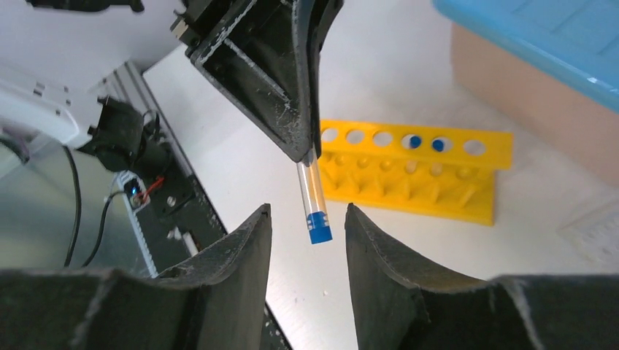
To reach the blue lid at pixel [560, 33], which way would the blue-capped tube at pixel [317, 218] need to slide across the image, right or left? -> right
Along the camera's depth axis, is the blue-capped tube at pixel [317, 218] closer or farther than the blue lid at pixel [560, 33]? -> closer
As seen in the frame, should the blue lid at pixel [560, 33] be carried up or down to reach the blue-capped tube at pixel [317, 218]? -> down
